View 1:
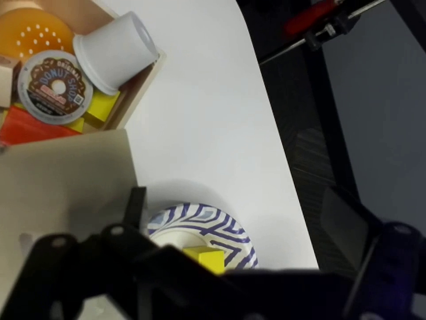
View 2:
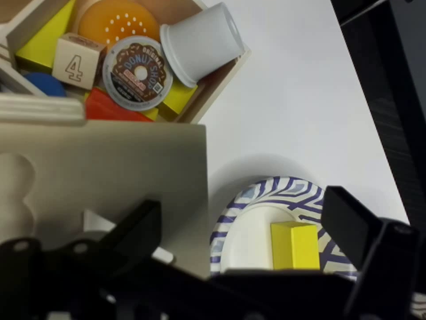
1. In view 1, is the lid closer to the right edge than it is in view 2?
No.
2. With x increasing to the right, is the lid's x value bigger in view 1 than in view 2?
No.
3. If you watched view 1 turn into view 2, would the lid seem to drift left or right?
Right.
